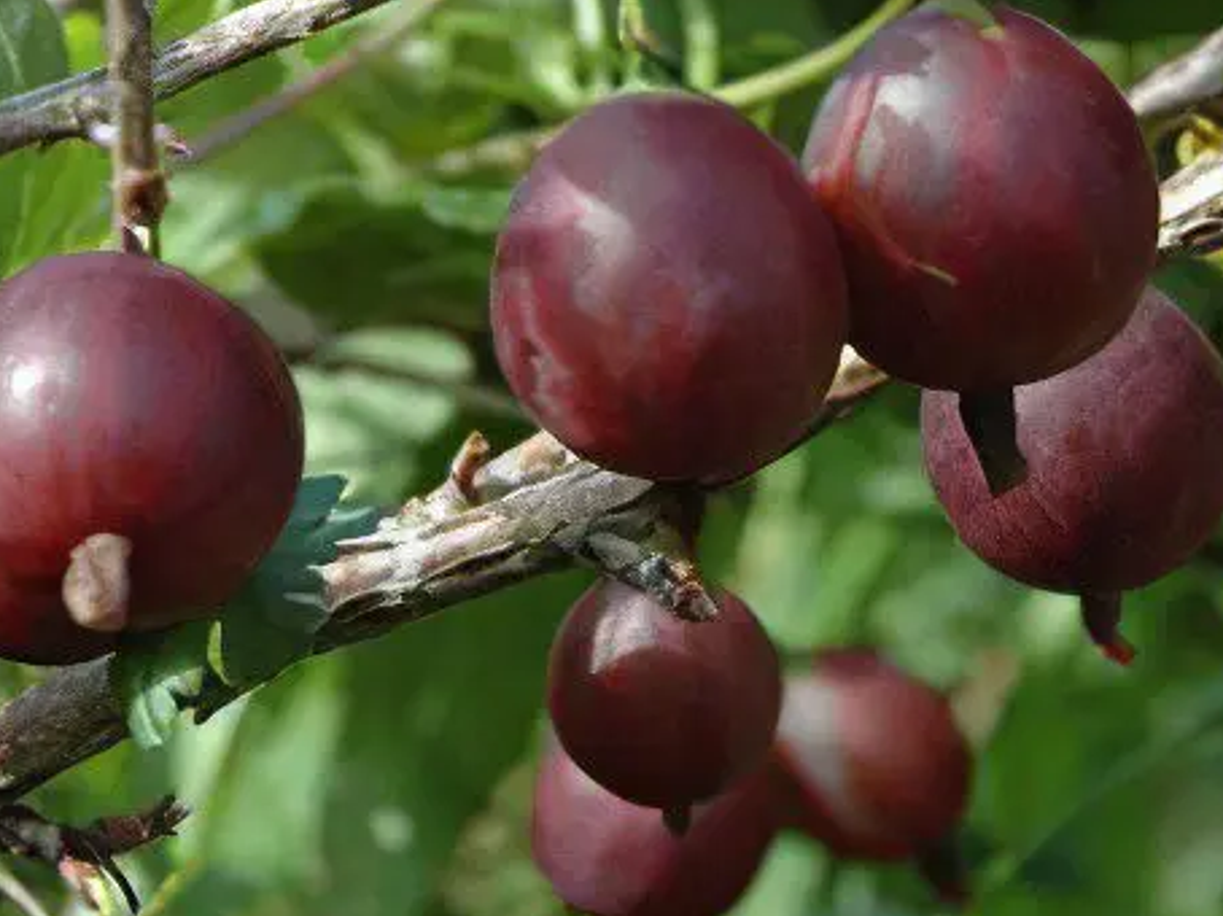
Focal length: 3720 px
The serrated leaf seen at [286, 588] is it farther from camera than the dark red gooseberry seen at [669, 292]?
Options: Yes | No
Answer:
Yes
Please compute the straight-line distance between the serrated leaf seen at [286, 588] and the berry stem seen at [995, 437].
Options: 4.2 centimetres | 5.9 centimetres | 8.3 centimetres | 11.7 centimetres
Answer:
4.2 centimetres
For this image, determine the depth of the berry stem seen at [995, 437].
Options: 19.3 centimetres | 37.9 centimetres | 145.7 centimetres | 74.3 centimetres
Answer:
19.3 centimetres
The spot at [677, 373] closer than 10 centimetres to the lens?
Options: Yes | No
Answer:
No
